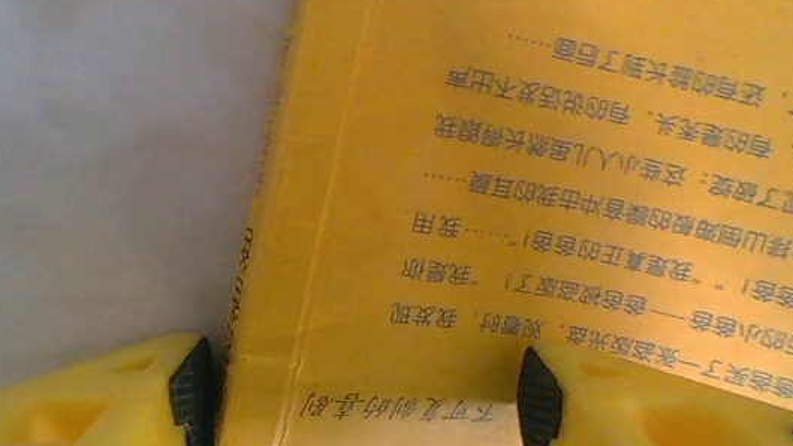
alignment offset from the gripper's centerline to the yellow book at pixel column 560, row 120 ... 3 centimeters right, 4 centimeters up.
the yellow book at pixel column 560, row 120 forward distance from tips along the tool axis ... 1 centimeter.
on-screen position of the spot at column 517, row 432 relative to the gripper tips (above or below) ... Below.
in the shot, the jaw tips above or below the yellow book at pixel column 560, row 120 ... Below.
